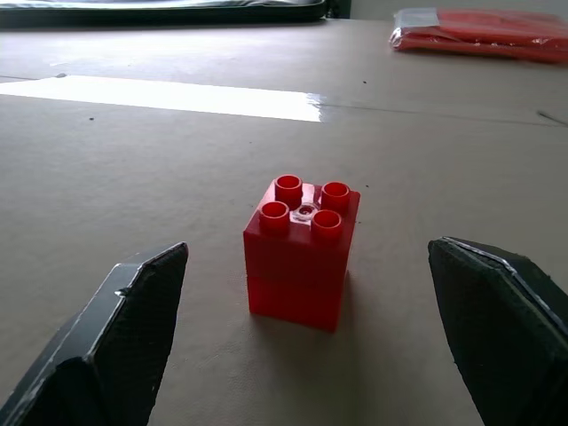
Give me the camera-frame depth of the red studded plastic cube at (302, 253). 4.4 inches
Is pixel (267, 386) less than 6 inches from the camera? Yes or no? Yes
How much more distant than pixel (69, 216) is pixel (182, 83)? 6.1 inches
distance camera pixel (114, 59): 15.9 inches
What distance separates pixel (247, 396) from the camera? 4.3 inches
